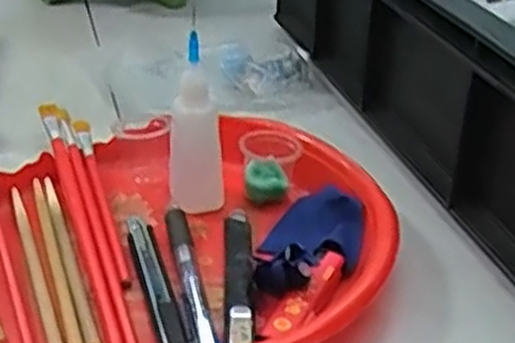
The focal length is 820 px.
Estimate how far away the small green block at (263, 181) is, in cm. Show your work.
Edges: (266, 158), (266, 204)
Physical size ≈ 2.8 cm
Size in pixels = 204 - 158 = 46 px
Depth = focal length * physical size / size in pixels = 820 * 2.8 / 46 = 49.9 cm
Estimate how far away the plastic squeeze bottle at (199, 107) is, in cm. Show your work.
Edges: (193, 25), (207, 212)
Physical size ≈ 10.8 cm
Size in pixels = sqrt((207 - 193)^2 + (212 - 25)^2) = 188 px
Depth = focal length * physical size / size in pixels = 820 * 10.8 / 188 = 47.1 cm
